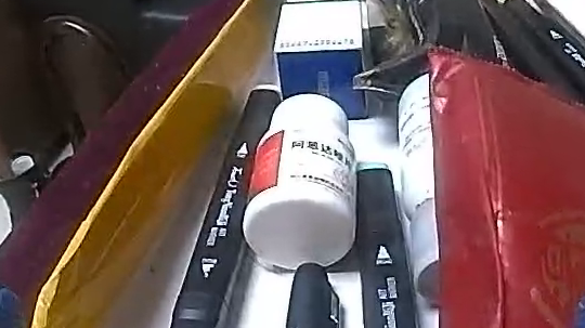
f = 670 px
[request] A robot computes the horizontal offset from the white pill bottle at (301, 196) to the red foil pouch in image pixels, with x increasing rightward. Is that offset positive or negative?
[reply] positive
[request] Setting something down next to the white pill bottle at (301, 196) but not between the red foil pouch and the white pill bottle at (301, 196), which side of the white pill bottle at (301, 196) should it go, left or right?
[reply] left
